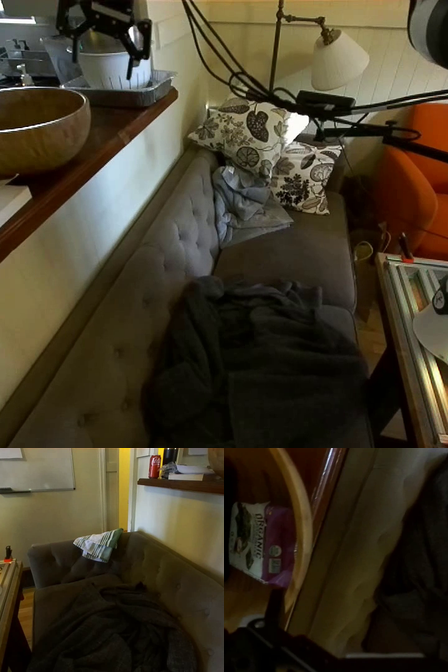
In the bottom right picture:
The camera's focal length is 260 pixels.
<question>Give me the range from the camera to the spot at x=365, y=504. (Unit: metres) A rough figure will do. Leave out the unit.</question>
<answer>0.69</answer>
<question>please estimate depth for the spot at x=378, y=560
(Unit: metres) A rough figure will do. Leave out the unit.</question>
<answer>0.81</answer>
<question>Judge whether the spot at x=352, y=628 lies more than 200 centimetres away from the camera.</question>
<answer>no</answer>
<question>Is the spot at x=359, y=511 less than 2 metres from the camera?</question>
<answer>yes</answer>
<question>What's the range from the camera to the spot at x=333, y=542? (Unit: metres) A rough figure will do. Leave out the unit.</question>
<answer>0.73</answer>
